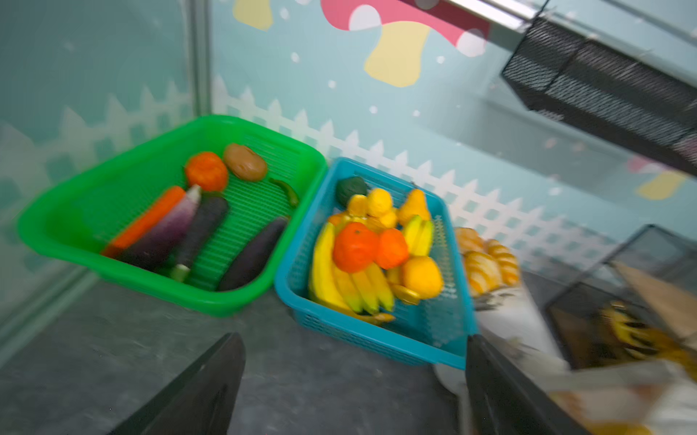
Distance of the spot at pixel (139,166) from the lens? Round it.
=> Approx. 36 cm
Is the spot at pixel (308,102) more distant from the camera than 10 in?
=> Yes
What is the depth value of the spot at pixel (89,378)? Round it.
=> Approx. 24 cm
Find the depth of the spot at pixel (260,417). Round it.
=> Approx. 26 cm
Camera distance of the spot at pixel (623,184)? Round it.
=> Approx. 54 cm
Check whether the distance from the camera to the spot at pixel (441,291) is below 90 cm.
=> Yes
